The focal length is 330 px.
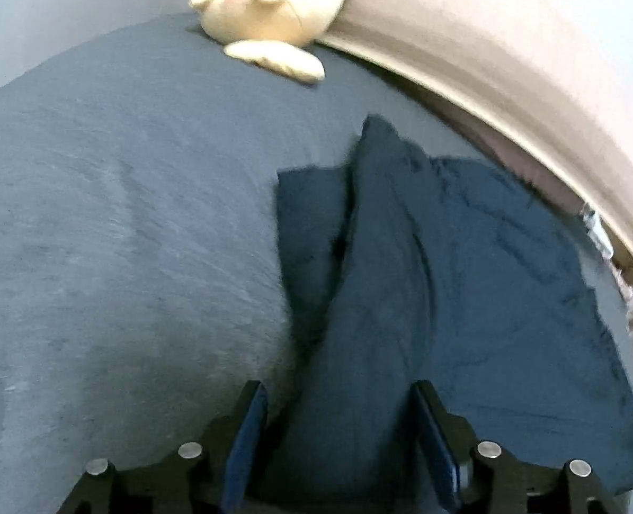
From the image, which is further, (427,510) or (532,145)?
(532,145)

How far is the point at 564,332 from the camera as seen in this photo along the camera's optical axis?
0.705 feet

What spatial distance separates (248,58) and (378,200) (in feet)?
0.866

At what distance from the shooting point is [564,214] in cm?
73.1

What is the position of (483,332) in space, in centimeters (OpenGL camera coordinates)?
(10.3, -4.4, -17.6)

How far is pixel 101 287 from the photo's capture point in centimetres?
13.3

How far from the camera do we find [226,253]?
0.573 ft

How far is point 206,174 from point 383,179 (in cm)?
11.5

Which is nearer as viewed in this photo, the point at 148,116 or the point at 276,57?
the point at 148,116

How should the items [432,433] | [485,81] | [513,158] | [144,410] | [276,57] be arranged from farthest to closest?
[513,158]
[485,81]
[276,57]
[144,410]
[432,433]

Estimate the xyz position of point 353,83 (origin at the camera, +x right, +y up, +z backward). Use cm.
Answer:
(5.1, 26.1, -43.5)

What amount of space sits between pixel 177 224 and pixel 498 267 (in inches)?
8.69

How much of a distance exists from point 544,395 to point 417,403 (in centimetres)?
14.6

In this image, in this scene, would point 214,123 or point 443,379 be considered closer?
point 443,379

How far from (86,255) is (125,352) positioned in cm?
5.7

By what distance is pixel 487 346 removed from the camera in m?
0.173

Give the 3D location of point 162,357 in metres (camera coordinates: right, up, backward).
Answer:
(-0.069, -0.042, -0.128)

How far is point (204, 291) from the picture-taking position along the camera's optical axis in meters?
0.156

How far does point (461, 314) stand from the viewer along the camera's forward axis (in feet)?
0.573

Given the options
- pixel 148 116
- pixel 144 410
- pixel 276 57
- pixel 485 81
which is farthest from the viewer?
pixel 485 81

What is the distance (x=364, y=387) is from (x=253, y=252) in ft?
0.339

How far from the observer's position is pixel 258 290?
0.170 metres

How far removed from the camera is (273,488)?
9.0 cm
